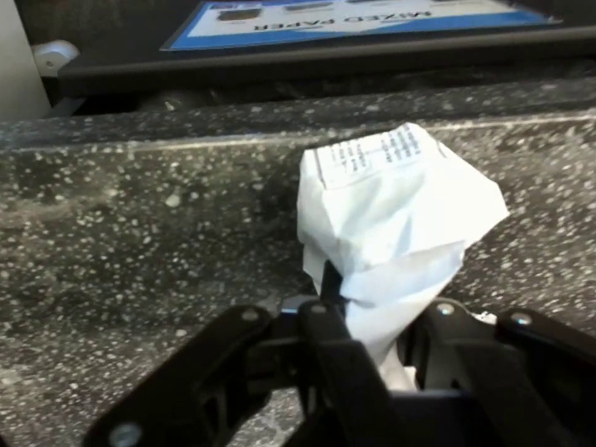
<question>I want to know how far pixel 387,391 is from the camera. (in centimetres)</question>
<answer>Roughly 8.8 cm from the viewpoint.</answer>
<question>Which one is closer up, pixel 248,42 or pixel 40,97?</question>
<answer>Pixel 248,42 is the nearer one.</answer>
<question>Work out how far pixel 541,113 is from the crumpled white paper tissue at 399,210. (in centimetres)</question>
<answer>Straight line: 6.9 cm.</answer>
